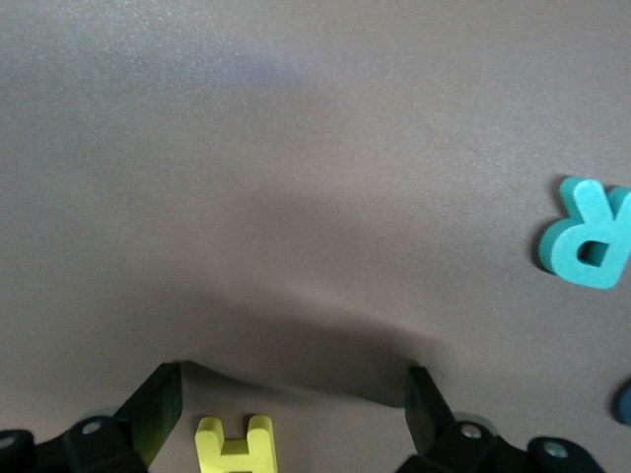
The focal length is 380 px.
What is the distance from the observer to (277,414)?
14.9cm

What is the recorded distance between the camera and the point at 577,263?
12.5cm

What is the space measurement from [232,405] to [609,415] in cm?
14.5

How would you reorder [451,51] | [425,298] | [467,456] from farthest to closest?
1. [425,298]
2. [451,51]
3. [467,456]

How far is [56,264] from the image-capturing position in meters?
0.14

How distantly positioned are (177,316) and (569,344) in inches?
5.65

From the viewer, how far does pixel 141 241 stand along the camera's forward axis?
13.3cm

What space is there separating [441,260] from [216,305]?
0.08 metres

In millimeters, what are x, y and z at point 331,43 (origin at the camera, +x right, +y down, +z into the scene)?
(4, -60, 116)

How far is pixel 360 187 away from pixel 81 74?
0.313 ft

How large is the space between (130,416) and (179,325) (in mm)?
34

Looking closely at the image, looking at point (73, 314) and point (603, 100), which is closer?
point (603, 100)

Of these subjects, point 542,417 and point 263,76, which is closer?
point 263,76

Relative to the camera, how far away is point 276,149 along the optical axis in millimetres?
124

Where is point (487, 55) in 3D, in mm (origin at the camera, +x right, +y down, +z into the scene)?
(51, -56, 115)

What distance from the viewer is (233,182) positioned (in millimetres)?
127

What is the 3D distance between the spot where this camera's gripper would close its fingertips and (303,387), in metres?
0.02

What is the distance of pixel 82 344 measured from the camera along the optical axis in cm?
14.3

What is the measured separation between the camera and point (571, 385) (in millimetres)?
143

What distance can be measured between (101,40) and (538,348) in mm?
181

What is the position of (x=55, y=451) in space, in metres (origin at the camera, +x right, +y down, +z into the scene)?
(-0.070, 0.056, 0.101)

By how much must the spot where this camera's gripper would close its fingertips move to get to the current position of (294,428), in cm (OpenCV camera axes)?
(0.1, 1.2, -1.4)

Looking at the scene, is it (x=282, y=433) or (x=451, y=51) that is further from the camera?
(x=282, y=433)

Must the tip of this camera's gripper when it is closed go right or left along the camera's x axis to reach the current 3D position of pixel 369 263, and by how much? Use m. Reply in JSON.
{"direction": "right", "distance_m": 0.028}

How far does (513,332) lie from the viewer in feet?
0.45

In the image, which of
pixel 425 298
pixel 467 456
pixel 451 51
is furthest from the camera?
pixel 425 298
